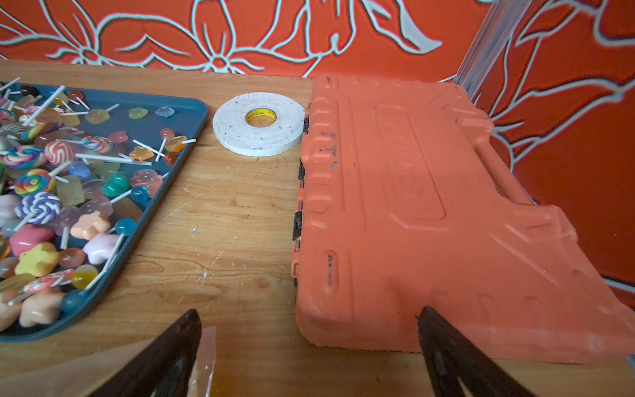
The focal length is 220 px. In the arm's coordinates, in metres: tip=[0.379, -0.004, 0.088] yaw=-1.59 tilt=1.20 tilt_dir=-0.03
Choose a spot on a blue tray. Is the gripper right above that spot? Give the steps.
Blue tray: pixel (188, 120)
Going straight down, the gripper lands at: (308, 352)
Offset right in the image ≈ -0.165 m
Offset up in the image ≈ 0.238 m
Image right, in the arm's axes = (cos(yaw), sin(yaw)) = (cos(-1.59), sin(-1.59)) = (-0.019, -1.000)
Image up, in the arm's axes = (-sin(yaw), cos(yaw)) = (1.000, -0.019)
Move = offset right * image right + offset up * image up = -0.165 * (-0.019, -1.000) + 0.238 * (1.000, -0.019) = (0.241, 0.160) m
Goal = tip + move = (0.379, -0.004) + (0.241, 0.160) = (0.620, 0.156) m
Length of the move = sqrt(0.241^2 + 0.160^2) = 0.289 m
Lined up (within 0.02 m)? 0.289 >= 0.02, so no
